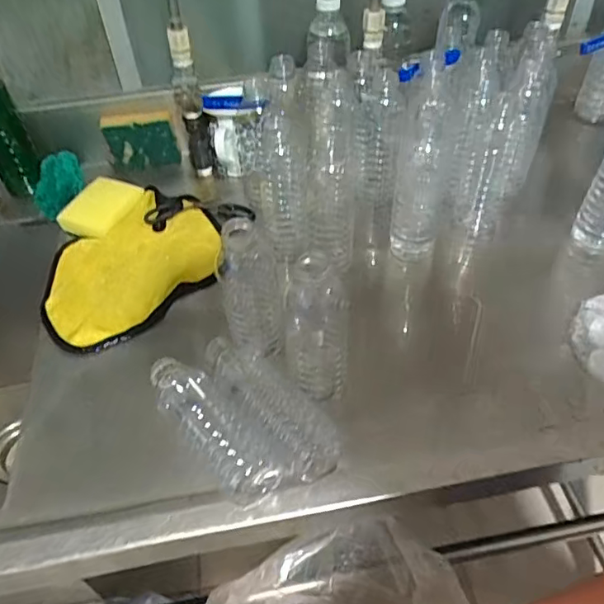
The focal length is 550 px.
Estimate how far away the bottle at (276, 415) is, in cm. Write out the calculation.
Edges: (221, 337), (332, 471)
Real span ≈ 16.6 cm
Apparent span = √((332 − 221)² + (471 − 337)²) = 174 px
Distance from the camera = focal length × real span ÷ apparent span = 550 × 16.6 ÷ 174 = 52.5 cm
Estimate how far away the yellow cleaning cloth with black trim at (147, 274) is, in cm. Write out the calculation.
Edges: (57, 216), (255, 216)
Real span ≈ 24.8 cm
Apparent span = 255 − 57 = 198 px
Distance from the camera = focal length × real span ÷ apparent span = 550 × 24.8 ÷ 198 = 68.9 cm
